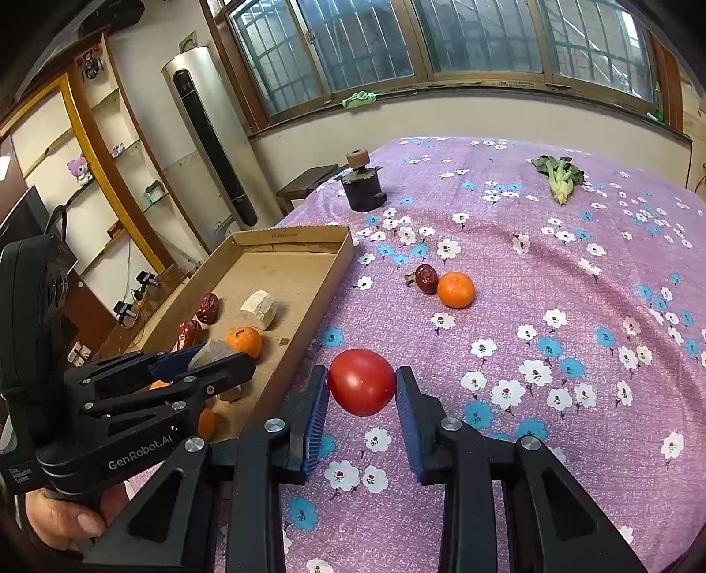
### Suppose a caption reads 'the red tomato at (x=362, y=381) appears on the right side of the leafy green vegetable at (x=559, y=176)'. Is the caption correct?
no

### Approaching the tower fan at (x=212, y=136) to sweep it over to the brown knob at (x=358, y=158): come at it from the left or right, in camera terms?
left

### Of the two upright gridlines in a rule-of-thirds overlay, which one, left or right, is closer to the leafy green vegetable at (x=559, y=176)?
right

### Would the claim 'the tower fan at (x=212, y=136) sits to the left of the loose date at (x=426, y=278) from the camera's view' be a mistake?
no

### Could the gripper sweep through the whole left half of the photo and hit the part of the flowered purple cloth at (x=573, y=334)?
no

